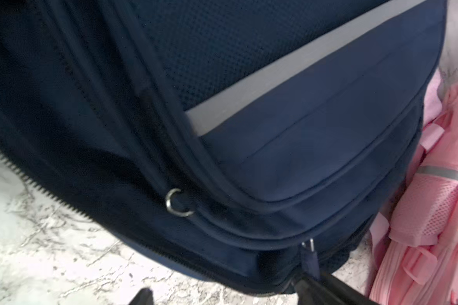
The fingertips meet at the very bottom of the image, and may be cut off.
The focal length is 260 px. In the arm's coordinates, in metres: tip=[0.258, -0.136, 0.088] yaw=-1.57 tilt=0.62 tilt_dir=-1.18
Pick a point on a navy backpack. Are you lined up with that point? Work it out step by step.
Navy backpack: pixel (189, 66)
Where the gripper would land, going straight down: (147, 211)
Offset right in the image: about -0.002 m
Offset up in the image: about 0.076 m
Image right, in the arm's axes = (cos(yaw), sin(yaw)) = (cos(-1.57), sin(-1.57)) = (0.001, -1.000)
Image up, in the arm's axes = (-sin(yaw), cos(yaw)) = (1.000, 0.001)
Move = offset right * image right + offset up * image up = -0.002 * (0.001, -1.000) + 0.076 * (1.000, 0.001) = (0.076, 0.002) m
Target = tip + move = (0.258, -0.136) + (0.076, 0.002) = (0.334, -0.134) m
Length of the move = sqrt(0.076^2 + 0.002^2) = 0.076 m
Lined up (within 0.02 m)? 0.076 >= 0.02, so no
